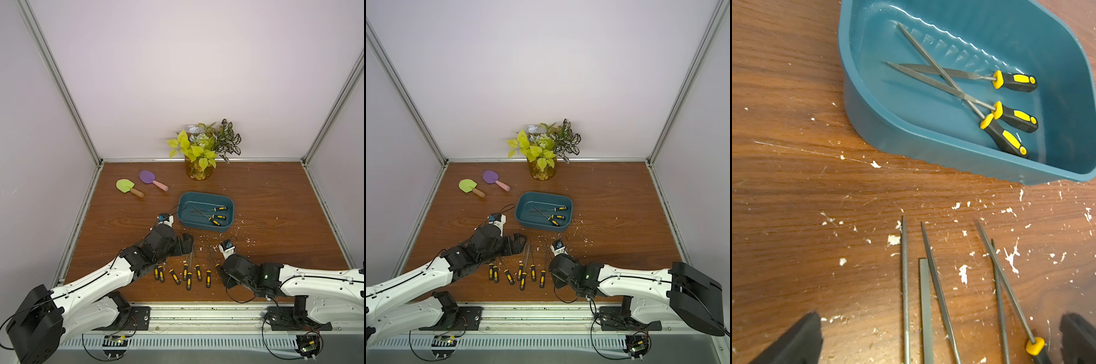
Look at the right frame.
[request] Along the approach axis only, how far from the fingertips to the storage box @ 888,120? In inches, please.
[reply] 2.9 inches
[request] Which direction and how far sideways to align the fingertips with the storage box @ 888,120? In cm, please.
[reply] left 2.8 centimetres
